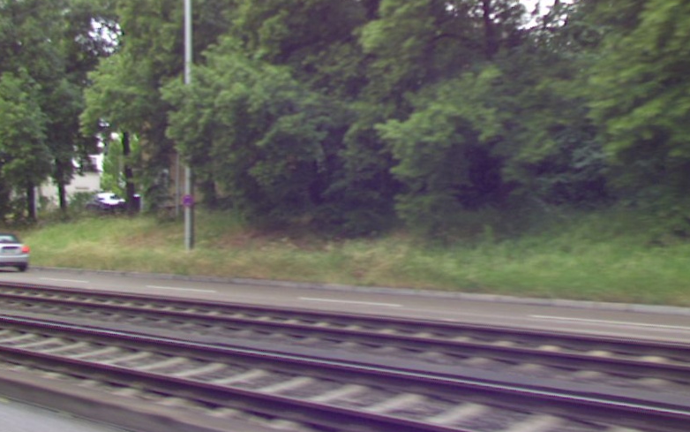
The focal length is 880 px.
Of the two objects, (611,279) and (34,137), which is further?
(34,137)

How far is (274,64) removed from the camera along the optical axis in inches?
1235

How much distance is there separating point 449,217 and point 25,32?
90.3 feet

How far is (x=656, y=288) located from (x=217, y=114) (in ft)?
48.6

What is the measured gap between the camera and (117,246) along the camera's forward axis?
116 ft

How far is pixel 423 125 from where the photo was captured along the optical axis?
75.3 feet

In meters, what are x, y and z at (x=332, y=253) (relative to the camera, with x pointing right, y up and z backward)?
(-0.35, -1.02, -24.29)

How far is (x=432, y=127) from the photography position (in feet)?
73.6

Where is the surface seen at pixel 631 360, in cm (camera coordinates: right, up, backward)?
(326, -159, -998)

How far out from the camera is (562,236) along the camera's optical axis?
2333 centimetres

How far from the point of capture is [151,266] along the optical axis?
3008cm

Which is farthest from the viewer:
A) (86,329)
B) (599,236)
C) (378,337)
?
(599,236)

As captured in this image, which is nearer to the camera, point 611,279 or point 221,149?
point 611,279

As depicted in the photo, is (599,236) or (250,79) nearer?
(599,236)

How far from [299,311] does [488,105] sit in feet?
29.2

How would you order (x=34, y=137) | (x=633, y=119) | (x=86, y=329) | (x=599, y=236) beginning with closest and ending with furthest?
(x=86, y=329), (x=633, y=119), (x=599, y=236), (x=34, y=137)

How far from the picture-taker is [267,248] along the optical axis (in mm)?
29551

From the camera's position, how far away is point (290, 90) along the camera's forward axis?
27358 millimetres

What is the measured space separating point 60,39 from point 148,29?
39.7 feet

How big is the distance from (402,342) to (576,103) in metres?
16.0

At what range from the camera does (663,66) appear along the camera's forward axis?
65.8 feet

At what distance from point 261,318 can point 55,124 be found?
3232 centimetres

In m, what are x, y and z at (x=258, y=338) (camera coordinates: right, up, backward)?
(-1.15, -1.59, -11.84)
